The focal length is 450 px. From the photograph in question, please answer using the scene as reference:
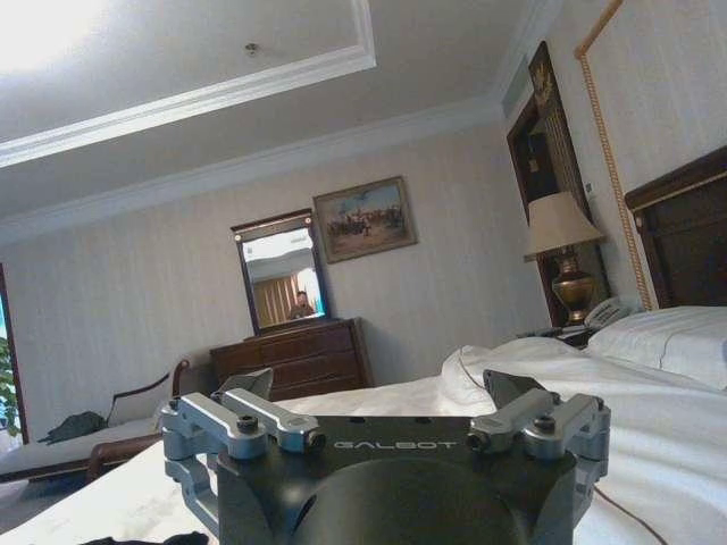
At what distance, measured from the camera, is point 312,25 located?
2.546m

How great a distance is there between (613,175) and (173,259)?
11.262 feet

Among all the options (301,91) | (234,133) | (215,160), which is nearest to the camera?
(301,91)

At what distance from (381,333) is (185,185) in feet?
7.166

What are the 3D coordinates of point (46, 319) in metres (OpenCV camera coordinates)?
(-2.868, 0.406, 4.042)

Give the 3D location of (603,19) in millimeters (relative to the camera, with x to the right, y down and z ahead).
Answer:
(1071, -1119, 1930)

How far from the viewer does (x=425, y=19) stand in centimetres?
253.3

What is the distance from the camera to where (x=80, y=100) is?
2763mm

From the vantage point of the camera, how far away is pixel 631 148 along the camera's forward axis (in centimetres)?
194.7

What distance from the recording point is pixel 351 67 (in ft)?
9.433

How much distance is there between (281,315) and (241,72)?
190.6 centimetres

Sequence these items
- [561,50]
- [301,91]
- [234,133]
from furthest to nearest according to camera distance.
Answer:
[234,133] > [301,91] > [561,50]

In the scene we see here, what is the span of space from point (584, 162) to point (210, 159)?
2877 millimetres

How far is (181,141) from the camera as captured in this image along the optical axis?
10.963 feet

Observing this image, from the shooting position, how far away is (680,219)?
165.3cm

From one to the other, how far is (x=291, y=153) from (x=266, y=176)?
0.297 meters

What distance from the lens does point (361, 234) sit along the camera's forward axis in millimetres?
3791

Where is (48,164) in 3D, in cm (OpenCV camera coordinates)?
(-227.9, -81.8, 323.5)

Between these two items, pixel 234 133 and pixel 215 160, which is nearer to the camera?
pixel 234 133

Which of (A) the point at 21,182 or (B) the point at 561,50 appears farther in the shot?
(A) the point at 21,182

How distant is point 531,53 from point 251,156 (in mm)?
2337

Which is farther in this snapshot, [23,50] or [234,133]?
[234,133]

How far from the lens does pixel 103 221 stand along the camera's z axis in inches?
159.39
